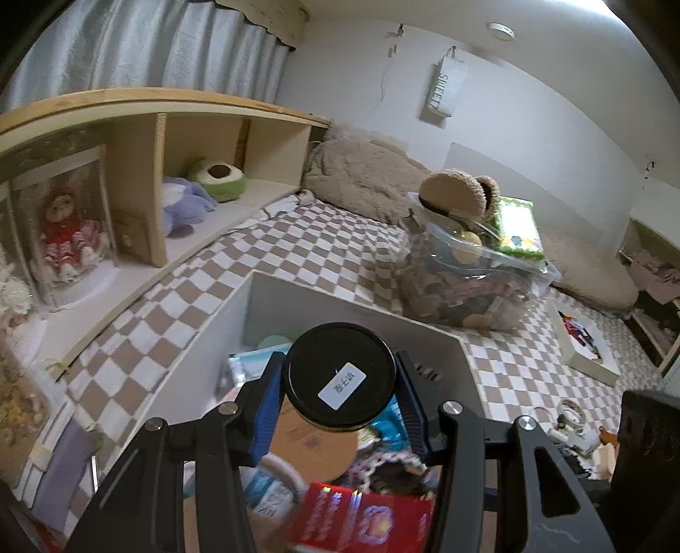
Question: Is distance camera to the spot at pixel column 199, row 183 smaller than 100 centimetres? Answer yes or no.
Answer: Yes

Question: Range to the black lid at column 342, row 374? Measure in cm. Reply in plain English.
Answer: Somewhere near 10.5 centimetres.

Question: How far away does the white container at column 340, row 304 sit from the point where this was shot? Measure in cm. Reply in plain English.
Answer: Looks like 28.8 centimetres.

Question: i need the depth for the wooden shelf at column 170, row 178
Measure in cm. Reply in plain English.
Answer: The depth is 46.9 centimetres.

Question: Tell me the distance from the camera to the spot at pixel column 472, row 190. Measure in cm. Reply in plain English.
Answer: Its depth is about 37.7 centimetres.

